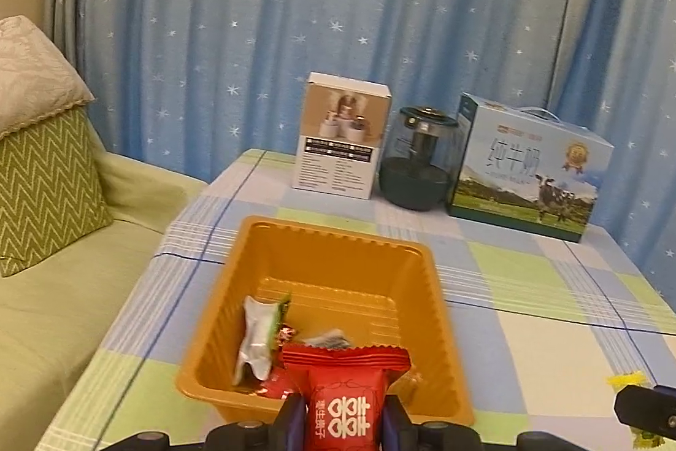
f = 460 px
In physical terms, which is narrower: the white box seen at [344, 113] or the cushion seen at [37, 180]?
The white box.

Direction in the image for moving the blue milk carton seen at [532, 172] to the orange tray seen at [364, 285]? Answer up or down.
Down.

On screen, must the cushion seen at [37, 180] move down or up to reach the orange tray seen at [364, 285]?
Down.

